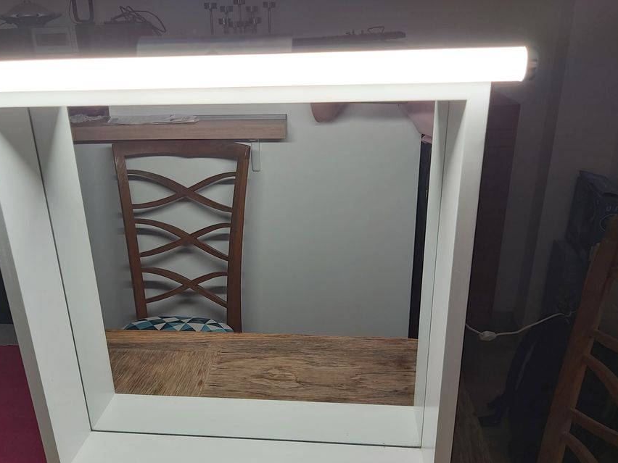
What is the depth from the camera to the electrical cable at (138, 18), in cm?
208.4
